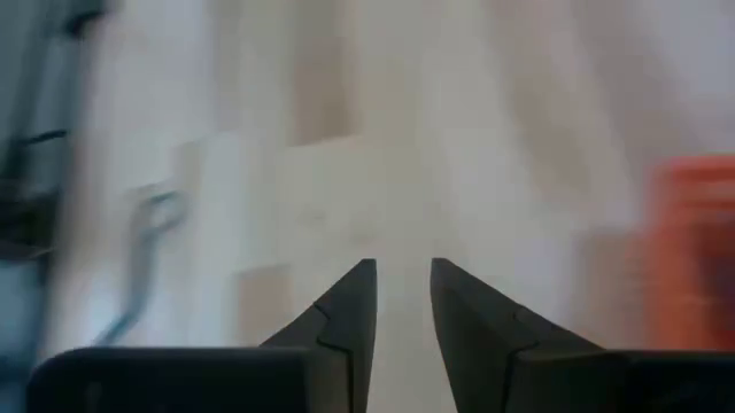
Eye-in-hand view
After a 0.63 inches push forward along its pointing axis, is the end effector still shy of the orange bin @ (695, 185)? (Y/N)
Y
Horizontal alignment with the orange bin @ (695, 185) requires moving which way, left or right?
It's right for the orange bin @ (695, 185).
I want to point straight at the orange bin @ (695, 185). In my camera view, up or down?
Nudge it up.
